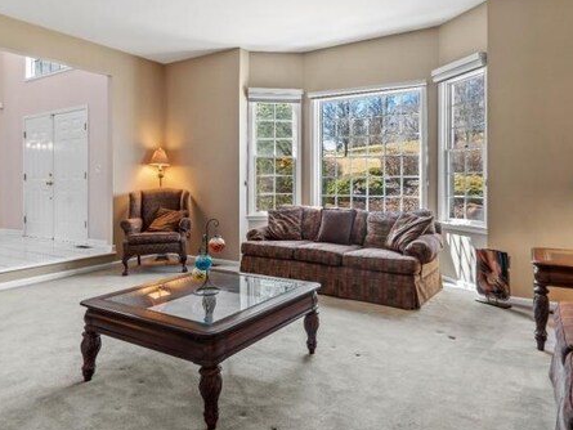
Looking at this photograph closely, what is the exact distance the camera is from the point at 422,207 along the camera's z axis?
4.63 m

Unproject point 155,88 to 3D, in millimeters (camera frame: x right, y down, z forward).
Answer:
(-1919, -1880, 6094)

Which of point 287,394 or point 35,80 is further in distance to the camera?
point 35,80

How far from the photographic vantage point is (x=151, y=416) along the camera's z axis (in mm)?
2035

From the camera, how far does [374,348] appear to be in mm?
2773

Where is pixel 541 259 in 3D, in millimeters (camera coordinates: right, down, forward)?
(1738, 301, 2665)

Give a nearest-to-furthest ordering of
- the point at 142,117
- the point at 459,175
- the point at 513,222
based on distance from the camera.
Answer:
the point at 513,222 → the point at 459,175 → the point at 142,117

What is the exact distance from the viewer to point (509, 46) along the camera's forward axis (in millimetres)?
3538

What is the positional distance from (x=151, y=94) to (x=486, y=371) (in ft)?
18.1

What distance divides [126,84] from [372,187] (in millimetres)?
3632

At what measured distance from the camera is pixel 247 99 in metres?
5.50

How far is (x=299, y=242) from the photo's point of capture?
14.9ft

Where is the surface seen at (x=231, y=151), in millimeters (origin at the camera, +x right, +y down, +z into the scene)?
(-733, -869, 5543)

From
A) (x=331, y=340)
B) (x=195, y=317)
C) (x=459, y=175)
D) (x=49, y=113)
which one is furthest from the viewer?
(x=49, y=113)

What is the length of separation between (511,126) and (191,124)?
4190 mm

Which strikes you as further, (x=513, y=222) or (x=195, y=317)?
(x=513, y=222)

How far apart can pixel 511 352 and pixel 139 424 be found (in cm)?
227

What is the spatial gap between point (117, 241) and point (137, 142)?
4.60ft

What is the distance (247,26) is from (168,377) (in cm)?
381

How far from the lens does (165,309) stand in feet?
7.49

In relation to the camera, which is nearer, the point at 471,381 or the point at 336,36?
the point at 471,381

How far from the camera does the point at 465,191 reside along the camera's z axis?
426 cm

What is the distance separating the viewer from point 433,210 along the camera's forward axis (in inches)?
180
